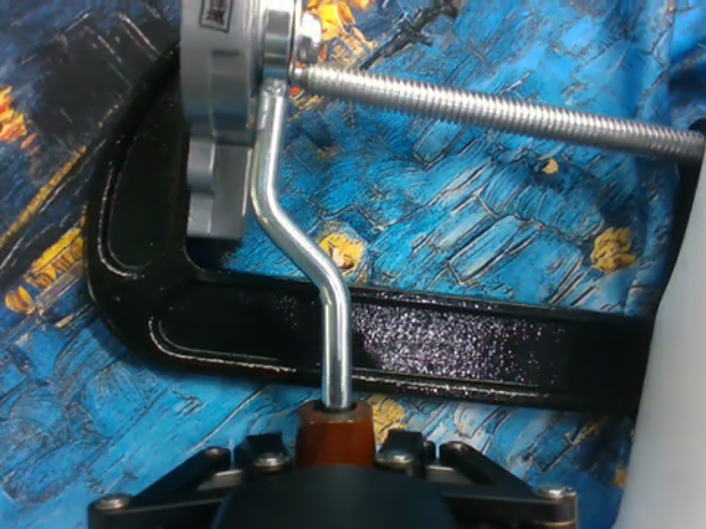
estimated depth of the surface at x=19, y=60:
282 millimeters
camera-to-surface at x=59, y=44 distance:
285 millimeters
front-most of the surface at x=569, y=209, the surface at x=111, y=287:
the surface at x=111, y=287
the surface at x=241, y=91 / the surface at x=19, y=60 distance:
126 millimeters
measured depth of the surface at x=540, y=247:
308 millimeters
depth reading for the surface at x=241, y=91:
220 millimeters
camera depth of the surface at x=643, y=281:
312 millimeters
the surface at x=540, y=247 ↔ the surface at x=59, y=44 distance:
231 millimeters
